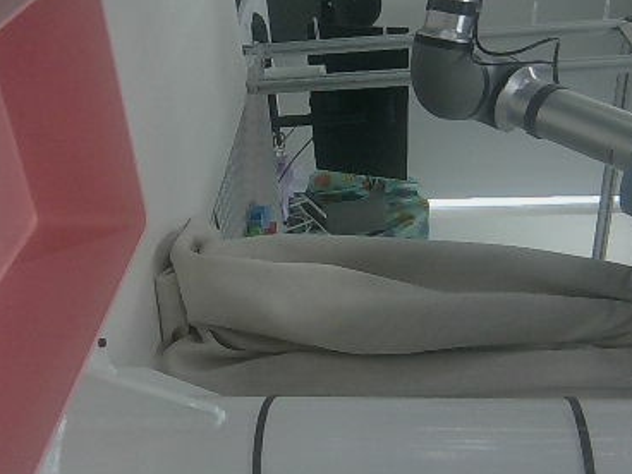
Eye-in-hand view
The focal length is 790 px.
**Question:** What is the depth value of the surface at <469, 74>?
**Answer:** 1.289 metres

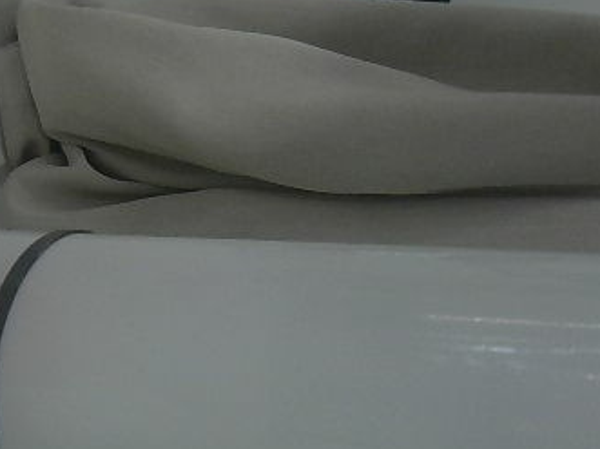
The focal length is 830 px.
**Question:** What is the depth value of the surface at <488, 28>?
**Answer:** 0.699 metres

